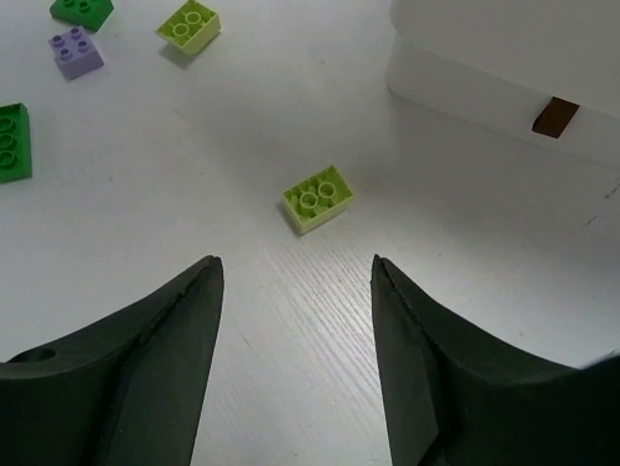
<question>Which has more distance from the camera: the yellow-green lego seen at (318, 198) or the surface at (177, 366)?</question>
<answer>The yellow-green lego seen at (318, 198).</answer>
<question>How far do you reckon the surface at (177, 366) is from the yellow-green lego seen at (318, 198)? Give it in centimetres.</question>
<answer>Roughly 27.5 cm.</answer>
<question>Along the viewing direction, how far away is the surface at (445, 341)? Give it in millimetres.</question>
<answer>Roughly 86 mm.</answer>
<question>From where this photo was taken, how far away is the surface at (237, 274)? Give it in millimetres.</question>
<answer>Roughly 368 mm.</answer>
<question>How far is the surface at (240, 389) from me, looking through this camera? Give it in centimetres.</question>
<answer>Roughly 34.2 cm.</answer>
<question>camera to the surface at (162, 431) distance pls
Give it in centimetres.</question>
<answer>Roughly 9.7 cm.</answer>
